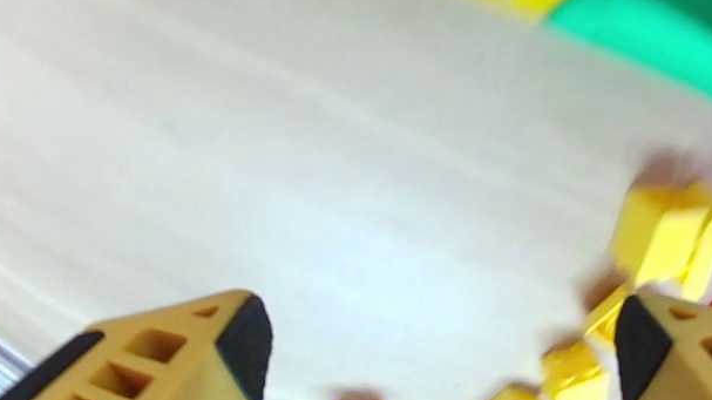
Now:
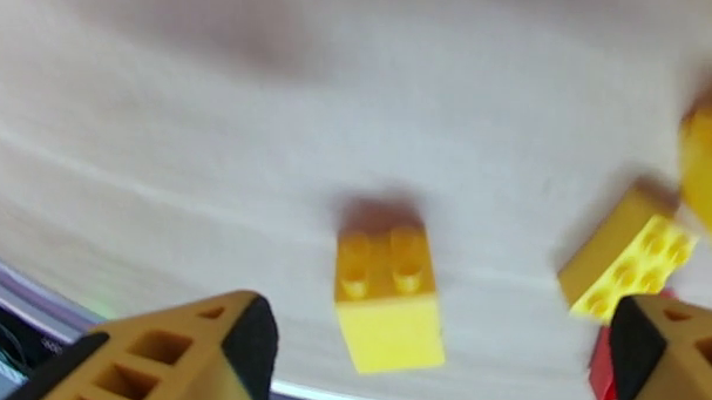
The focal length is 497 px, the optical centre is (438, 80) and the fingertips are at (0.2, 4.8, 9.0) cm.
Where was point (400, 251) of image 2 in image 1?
out of view
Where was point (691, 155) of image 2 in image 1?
[546, 373]
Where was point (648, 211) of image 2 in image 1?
out of view
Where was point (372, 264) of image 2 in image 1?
out of view
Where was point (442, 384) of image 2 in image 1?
out of view
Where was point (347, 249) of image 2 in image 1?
out of view
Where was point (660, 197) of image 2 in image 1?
[527, 389]
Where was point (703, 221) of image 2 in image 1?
out of view
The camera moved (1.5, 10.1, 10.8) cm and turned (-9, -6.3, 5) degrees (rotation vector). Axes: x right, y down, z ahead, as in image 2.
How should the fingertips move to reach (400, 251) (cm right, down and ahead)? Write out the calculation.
In image 1: out of view, so can't triangulate
Depth ≈ 15.0 cm
Right of the camera ≈ -1.2 cm
Down from the camera ≈ 5.4 cm
From the fingertips = (right, down, depth) - fingertips = (-1.2, 5.4, 15.0) - (0.2, 4.8, 9.0) = (-1.4, 0.6, 6.0) cm
If I closed now, would that point be between the fingertips? no
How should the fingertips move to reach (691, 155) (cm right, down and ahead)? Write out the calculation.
In image 1: (546, 373)
Lens distortion: too large to triangulate
Depth ≈ 15.8 cm
Right of the camera ≈ 9.1 cm
Down from the camera ≈ 2.7 cm
From the fingertips = (right, down, depth) - fingertips = (9.1, 2.7, 15.8) - (0.2, 4.8, 9.0) = (8.9, -2.1, 6.8) cm
If I closed now, would that point be between the fingertips? no
